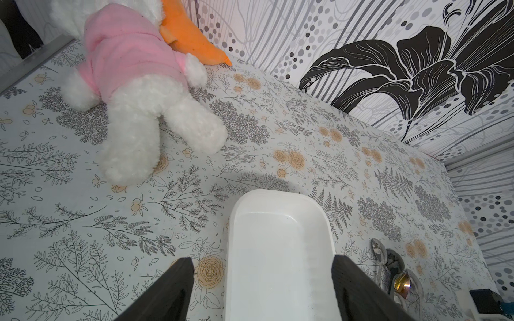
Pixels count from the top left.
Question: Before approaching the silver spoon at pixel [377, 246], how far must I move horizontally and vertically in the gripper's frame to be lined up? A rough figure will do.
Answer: The alignment correction needed for the silver spoon at pixel [377, 246] in the gripper's own frame is 25 centimetres right and 24 centimetres down.

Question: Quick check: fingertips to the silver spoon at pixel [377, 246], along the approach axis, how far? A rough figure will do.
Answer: Approx. 21 centimetres.

